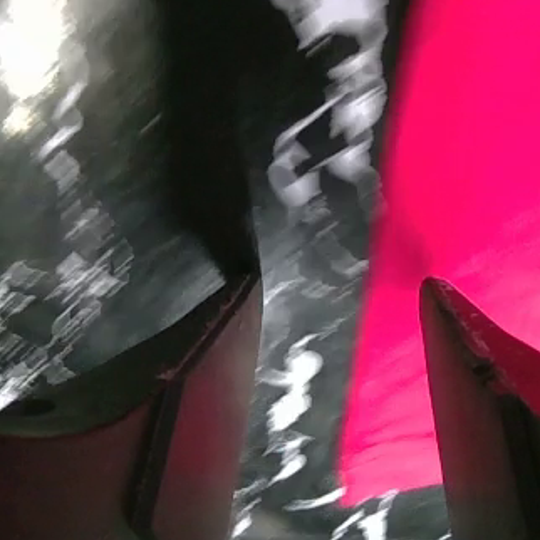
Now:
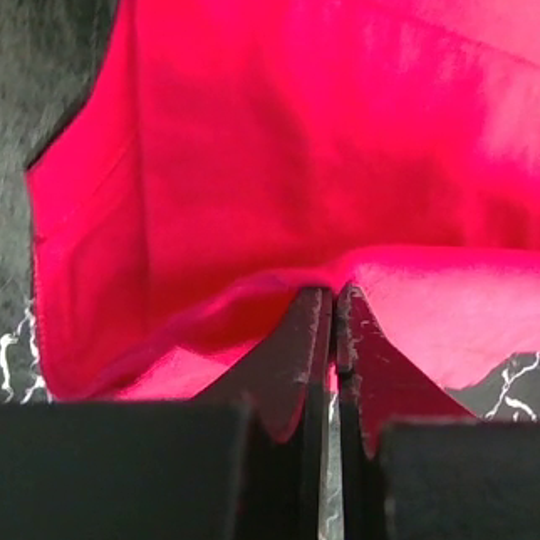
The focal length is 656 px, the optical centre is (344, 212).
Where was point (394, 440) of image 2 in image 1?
on the gripper
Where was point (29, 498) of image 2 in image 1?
on the gripper
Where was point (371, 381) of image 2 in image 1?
on the gripper
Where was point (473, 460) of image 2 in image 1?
on the gripper
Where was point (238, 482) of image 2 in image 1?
on the gripper
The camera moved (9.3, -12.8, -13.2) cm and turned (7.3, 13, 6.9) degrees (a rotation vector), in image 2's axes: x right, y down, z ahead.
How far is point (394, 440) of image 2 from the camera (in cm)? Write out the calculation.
Same point in image 1: it moves with the camera, so can't triangulate
Estimated depth ≈ 3.5 cm
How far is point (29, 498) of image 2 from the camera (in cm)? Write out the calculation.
Same point in image 1: it moves with the camera, so can't triangulate
Estimated depth ≈ 3.1 cm
